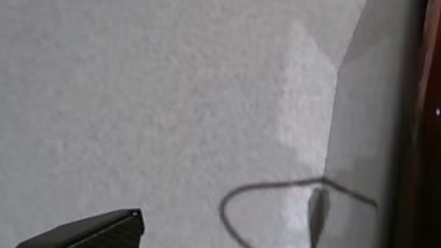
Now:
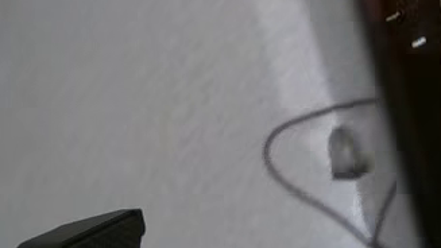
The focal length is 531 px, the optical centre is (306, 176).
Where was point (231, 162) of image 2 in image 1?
[195, 194]
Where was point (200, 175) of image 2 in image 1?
[158, 193]
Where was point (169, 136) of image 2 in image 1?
[145, 140]
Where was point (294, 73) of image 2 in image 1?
[298, 134]
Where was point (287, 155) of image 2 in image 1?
[255, 213]
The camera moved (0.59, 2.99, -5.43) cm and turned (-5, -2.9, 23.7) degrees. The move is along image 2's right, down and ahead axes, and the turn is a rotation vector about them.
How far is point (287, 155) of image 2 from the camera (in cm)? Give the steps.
In image 1: (255, 213)
Lens distortion: small
Corrected for the turn = (255, 213) rotated by (5, 2.9, -23.7) degrees = (291, 180)
Disparity in y = 180 − 155 = 25 px
Pixels from centre = 180 − 176 = 4 px
Depth = (focal length × move down − pixels from centre × move ahead) ÷ disparity = (531 × 2.99 − 4 × (-5.43)) ÷ 25 = (1587.69 − (-21.72)) ÷ 25 = 1609.41 ÷ 25 = 64.4 cm
